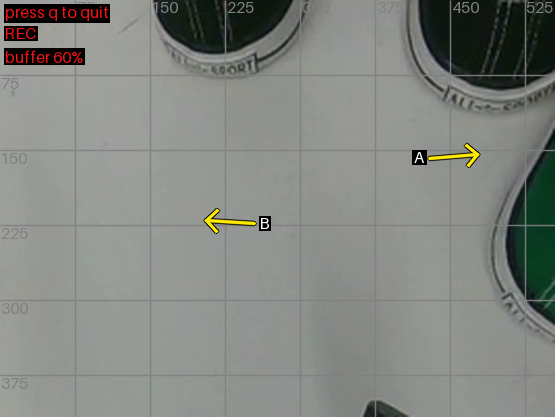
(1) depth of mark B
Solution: approx. 336 millimeters
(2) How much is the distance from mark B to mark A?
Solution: approx. 108 millimeters
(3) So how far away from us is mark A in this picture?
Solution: approx. 332 millimeters
